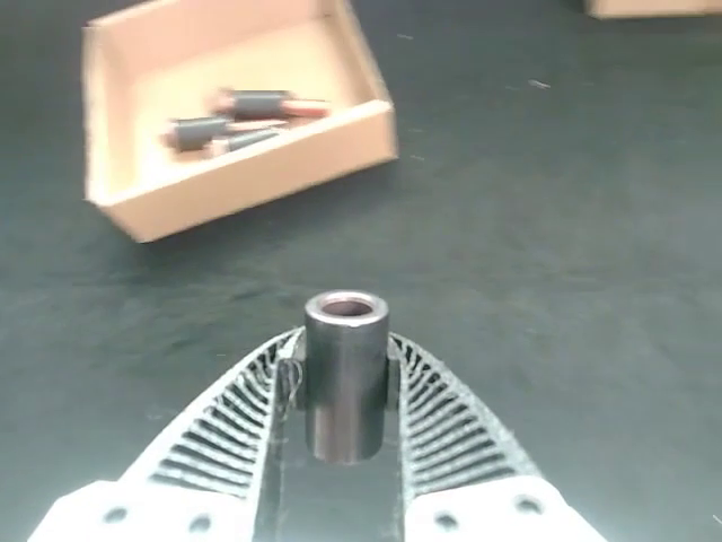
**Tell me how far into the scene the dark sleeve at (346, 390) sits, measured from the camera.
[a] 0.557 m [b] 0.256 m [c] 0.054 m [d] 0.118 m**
d

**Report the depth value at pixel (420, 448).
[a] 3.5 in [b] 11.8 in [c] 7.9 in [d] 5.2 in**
a

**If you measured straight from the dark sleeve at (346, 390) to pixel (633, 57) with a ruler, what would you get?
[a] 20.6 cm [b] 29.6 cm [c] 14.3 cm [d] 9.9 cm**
b

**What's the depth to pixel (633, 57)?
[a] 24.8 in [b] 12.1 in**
b

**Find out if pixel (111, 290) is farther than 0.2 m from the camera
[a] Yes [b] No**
a

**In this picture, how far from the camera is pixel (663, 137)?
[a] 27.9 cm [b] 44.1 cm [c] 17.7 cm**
a

